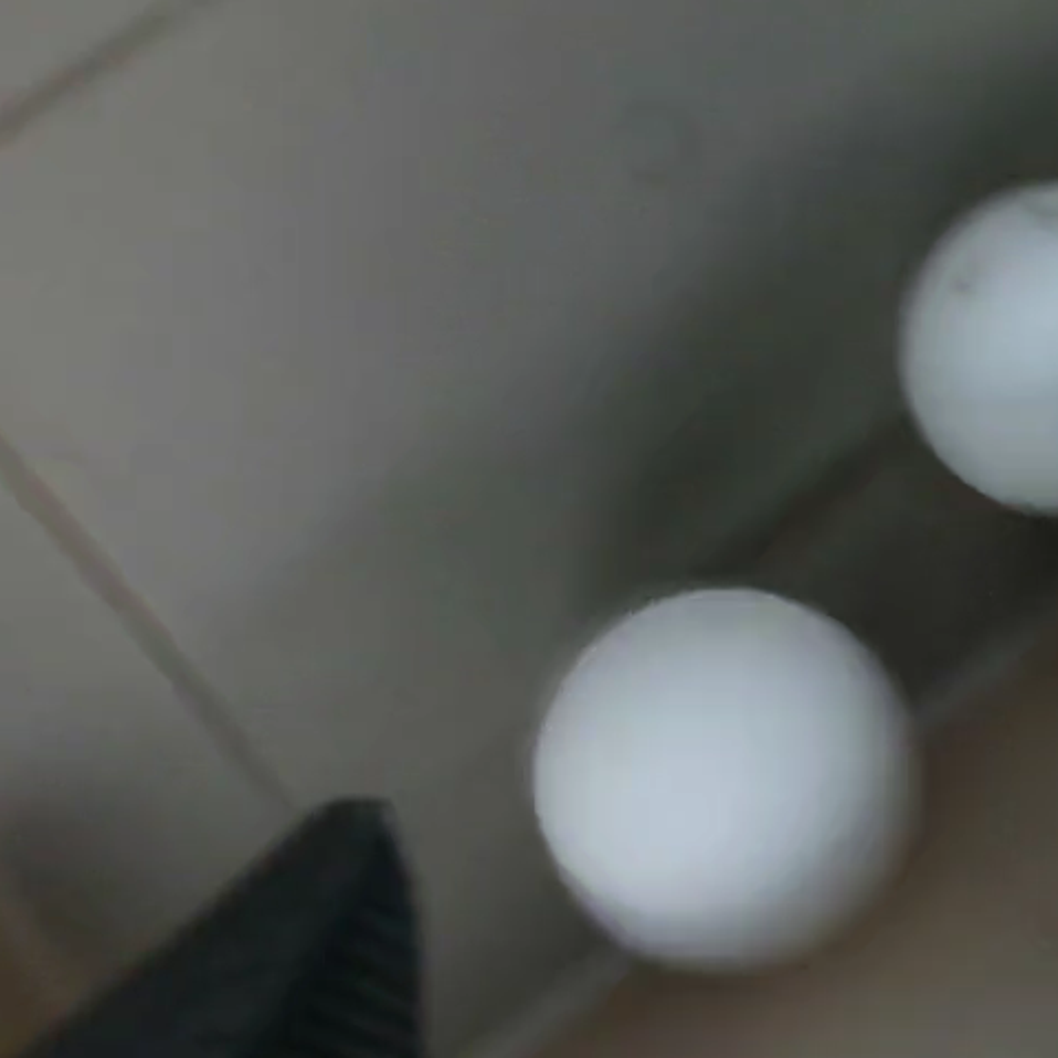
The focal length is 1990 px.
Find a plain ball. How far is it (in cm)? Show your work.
Position in the image: (725, 745)
Edges: (533, 779), (915, 779)
Apparent span = 915 − 533 = 382 px
Physical span ≈ 4.3 cm
Depth = focal length × physical span / apparent span = 1990 × 4.3 / 382 = 22.4 cm
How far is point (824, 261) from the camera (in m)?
0.260
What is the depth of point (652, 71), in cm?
26.0
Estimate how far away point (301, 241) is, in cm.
25.2
